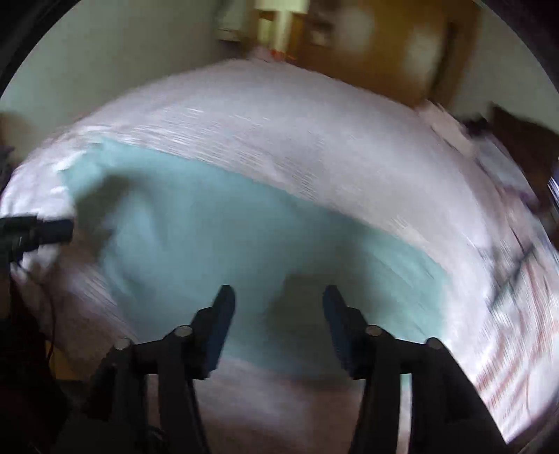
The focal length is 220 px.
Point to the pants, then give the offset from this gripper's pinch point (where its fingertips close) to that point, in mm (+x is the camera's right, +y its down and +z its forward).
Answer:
(217, 238), offset (-75, -33, 117)

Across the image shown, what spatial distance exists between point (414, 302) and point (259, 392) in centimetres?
20.9

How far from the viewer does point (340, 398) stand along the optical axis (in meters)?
0.152

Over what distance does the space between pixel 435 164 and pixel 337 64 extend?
7.556ft

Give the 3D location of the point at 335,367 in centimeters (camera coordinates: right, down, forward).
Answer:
(5.3, 12.6, 17.2)

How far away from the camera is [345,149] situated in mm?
426

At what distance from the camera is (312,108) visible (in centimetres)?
57.1

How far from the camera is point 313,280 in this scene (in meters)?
0.233

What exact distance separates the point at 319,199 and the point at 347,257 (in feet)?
0.319

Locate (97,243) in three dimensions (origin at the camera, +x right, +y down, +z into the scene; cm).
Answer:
(-23.4, 1.1, 20.4)

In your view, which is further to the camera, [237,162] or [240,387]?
[237,162]

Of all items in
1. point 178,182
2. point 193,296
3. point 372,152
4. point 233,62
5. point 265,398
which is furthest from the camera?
point 233,62

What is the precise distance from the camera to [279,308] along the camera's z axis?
0.206 m

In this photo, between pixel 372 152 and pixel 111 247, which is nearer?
pixel 111 247

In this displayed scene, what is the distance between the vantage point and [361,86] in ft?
6.541

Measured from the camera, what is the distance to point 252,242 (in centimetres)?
25.0

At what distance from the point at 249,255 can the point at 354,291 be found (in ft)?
0.415

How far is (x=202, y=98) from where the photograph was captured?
20.59 inches
